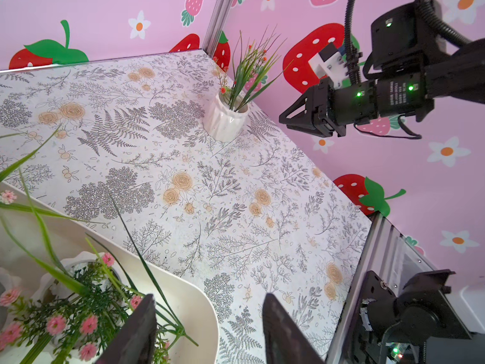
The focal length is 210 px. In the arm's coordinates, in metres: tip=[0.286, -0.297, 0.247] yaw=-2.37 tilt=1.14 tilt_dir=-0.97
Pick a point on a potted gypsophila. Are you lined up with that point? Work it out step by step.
Potted gypsophila: pixel (229, 106)
Spot straight below the gripper: (149, 334)
Gap right in the picture ≈ 0.097 m
Gap up in the picture ≈ 0.384 m
Picture right, in the arm's axes = (cos(yaw), sin(yaw)) = (cos(-2.37), sin(-2.37)) = (-0.717, -0.697)
Picture up, in the arm's axes = (-sin(yaw), cos(yaw)) = (0.697, -0.717)
Move = gap right * picture right + gap up * picture up = 0.097 * (-0.717, -0.697) + 0.384 * (0.697, -0.717) = (0.198, -0.343) m
Goal = tip + move = (0.286, -0.297) + (0.198, -0.343) = (0.484, -0.640) m
Distance to move = sqrt(0.198^2 + (-0.343)^2) = 0.396 m
Lined up (within 0.02 m)? 0.396 >= 0.02, so no
